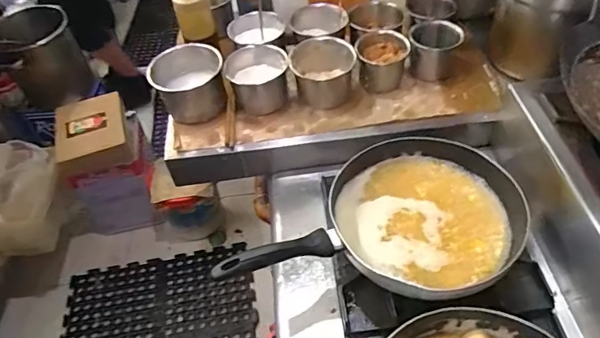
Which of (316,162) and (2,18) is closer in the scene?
(316,162)

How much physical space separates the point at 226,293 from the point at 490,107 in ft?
3.35

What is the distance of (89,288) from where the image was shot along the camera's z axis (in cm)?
156.3

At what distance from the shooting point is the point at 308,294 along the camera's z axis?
74.0 cm

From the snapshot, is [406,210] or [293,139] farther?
[293,139]

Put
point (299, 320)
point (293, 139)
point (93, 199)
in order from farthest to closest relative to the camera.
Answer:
1. point (93, 199)
2. point (293, 139)
3. point (299, 320)

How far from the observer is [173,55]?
3.081 feet

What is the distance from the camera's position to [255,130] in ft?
2.87

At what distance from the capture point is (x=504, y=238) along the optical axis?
2.273 ft

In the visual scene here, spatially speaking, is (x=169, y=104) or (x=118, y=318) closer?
(x=169, y=104)

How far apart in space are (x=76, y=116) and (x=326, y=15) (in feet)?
3.07

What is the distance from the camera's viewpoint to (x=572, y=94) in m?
0.64

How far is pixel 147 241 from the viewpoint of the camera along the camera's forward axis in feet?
5.48

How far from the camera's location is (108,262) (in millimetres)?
1629

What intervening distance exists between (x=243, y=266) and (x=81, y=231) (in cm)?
123.7

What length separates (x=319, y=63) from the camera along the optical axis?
0.94 m

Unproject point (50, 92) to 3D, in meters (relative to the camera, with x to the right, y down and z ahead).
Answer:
(-0.888, -0.273, 1.661)

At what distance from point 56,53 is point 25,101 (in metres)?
0.22

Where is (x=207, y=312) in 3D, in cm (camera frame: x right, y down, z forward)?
(-29.3, 45.6, 148.8)

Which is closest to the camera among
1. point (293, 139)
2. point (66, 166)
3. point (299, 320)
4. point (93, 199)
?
point (299, 320)

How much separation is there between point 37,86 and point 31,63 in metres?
0.20

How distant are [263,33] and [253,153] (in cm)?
28.7

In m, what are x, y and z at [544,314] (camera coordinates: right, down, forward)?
(0.354, 0.210, 0.678)
